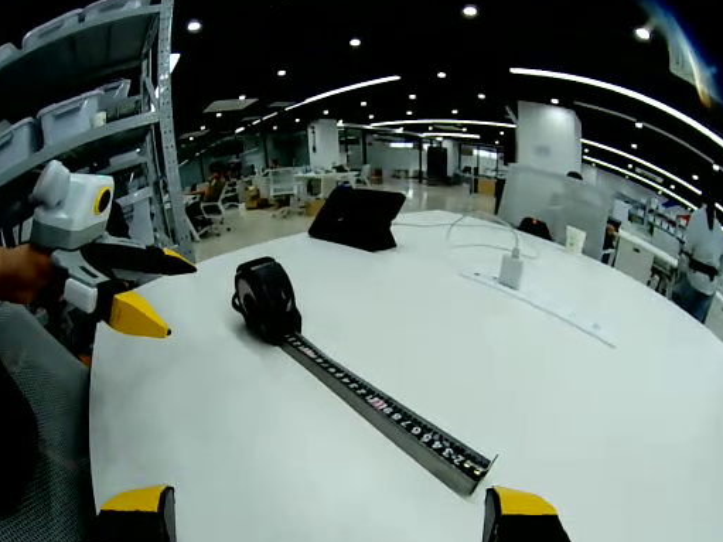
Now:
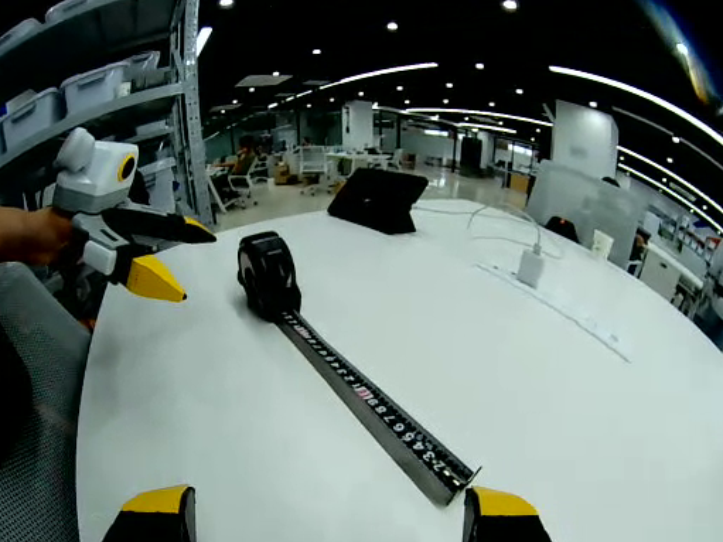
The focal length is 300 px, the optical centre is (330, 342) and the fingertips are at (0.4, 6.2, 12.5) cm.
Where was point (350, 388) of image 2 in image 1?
[363, 400]
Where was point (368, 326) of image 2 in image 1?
[369, 341]
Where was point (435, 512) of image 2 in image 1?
[460, 503]
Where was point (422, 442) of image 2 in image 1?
[439, 441]
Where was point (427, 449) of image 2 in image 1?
[446, 446]
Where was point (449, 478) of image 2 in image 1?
[470, 469]
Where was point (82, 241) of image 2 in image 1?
[62, 278]
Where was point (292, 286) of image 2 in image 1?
[292, 309]
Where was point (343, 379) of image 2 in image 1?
[355, 393]
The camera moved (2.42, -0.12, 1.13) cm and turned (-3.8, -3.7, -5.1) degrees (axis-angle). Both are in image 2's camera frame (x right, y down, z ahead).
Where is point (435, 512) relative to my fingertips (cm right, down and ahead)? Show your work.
Match in image 1: (460, 503)
Lens distortion: too large to triangulate
Depth by eye ≈ 15.5 cm
Right of the camera ≈ 6.4 cm
Down from the camera ≈ 10.4 cm
From the fingertips = (right, down, depth) - fingertips = (6.4, 10.4, 15.5) - (0.4, 6.2, 12.5) = (6.0, 4.2, 3.0) cm
Between the fingers? no
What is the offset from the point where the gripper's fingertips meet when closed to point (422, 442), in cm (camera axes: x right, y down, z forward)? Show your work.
Match in image 1: (439, 441)
Lens distortion: too large to triangulate
Depth by eye ≈ 18.4 cm
Right of the camera ≈ 6.1 cm
Down from the camera ≈ 6.6 cm
From the fingertips = (right, down, depth) - fingertips = (6.1, 6.6, 18.4) - (0.4, 6.2, 12.5) = (5.7, 0.4, 5.9) cm
Between the fingers? no
